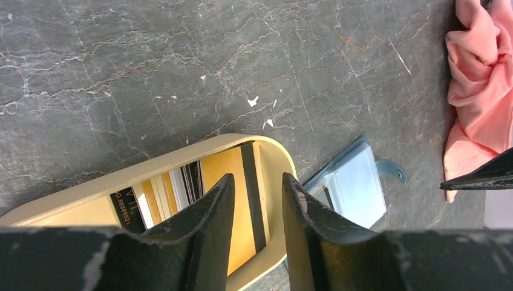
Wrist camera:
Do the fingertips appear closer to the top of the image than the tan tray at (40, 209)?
yes
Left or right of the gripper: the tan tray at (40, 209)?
left
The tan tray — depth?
123 mm
